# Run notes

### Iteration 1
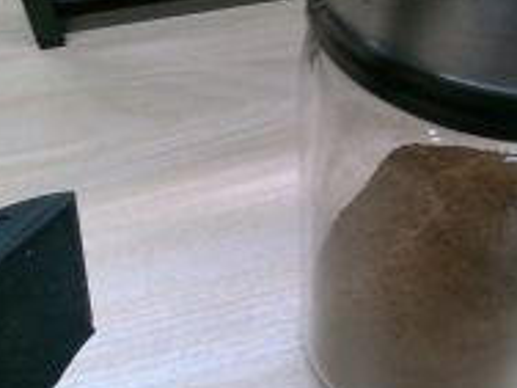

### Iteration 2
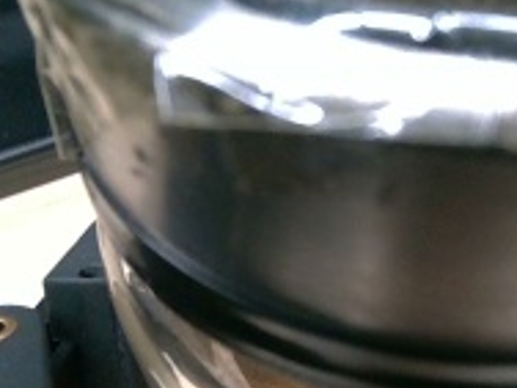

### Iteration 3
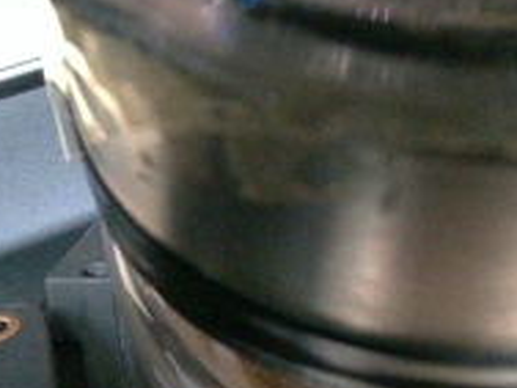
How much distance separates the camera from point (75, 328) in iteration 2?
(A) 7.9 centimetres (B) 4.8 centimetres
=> (A)
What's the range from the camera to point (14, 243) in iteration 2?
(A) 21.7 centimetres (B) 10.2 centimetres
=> (A)
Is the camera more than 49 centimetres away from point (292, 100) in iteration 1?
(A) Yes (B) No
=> (B)
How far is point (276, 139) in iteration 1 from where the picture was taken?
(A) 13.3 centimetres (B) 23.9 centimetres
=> (B)
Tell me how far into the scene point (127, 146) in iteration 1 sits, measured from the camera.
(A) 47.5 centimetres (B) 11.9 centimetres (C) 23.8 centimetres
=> (C)
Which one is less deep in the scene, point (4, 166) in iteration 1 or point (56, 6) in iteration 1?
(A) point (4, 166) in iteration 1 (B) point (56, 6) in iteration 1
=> (A)
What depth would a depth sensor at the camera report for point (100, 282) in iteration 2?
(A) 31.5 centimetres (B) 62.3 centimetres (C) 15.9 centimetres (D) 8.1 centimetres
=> (D)
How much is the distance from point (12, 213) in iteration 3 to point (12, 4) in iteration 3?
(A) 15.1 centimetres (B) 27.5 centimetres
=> (A)
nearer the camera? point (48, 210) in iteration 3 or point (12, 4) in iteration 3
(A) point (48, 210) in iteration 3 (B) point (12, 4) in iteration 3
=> (A)
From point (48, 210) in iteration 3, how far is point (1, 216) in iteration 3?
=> 1.4 centimetres.
